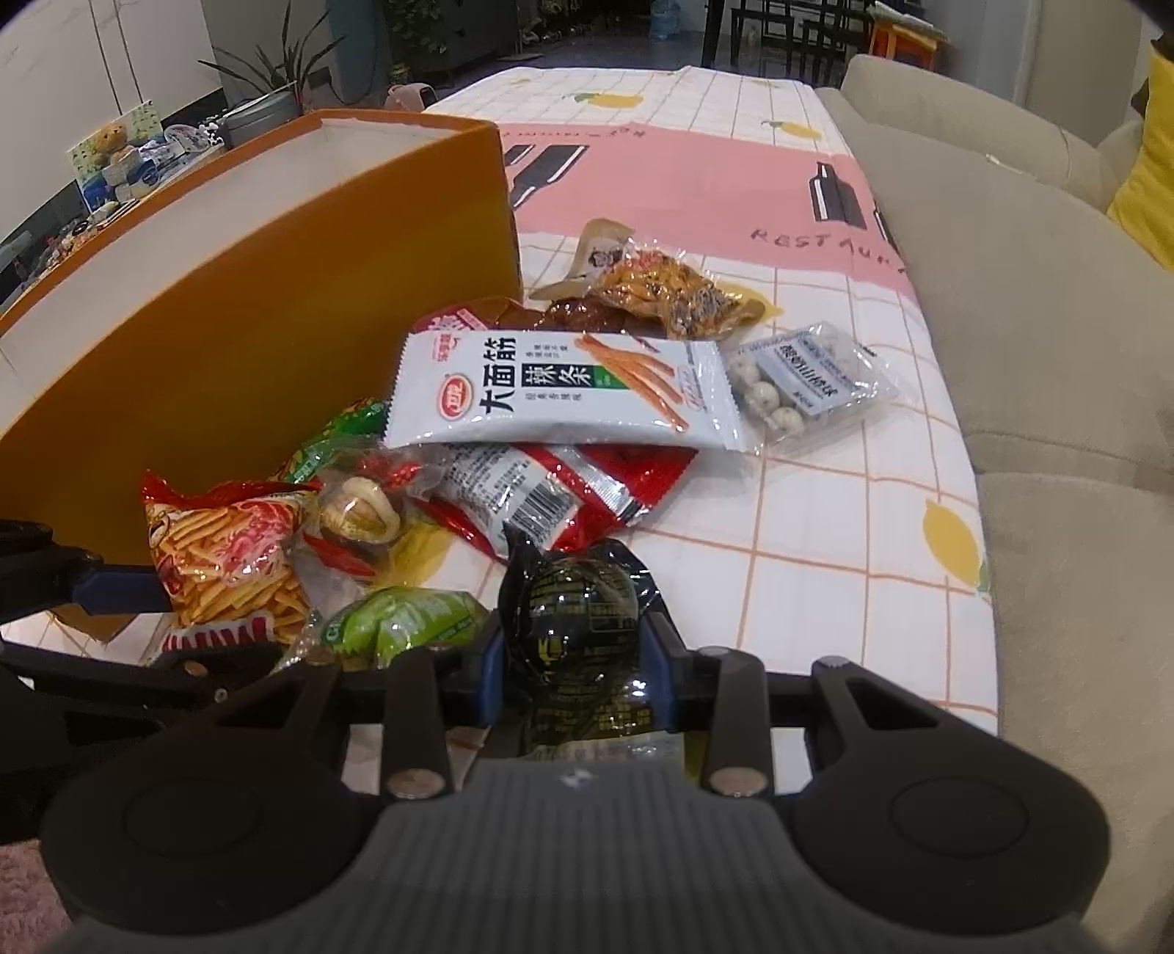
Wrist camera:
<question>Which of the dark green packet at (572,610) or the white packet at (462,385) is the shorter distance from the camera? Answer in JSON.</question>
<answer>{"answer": "dark green packet"}</answer>
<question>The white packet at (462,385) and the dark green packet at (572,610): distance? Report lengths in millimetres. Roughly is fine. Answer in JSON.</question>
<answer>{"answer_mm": 112}</answer>
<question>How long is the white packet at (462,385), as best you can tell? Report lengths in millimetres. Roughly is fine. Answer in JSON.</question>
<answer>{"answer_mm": 140}</answer>
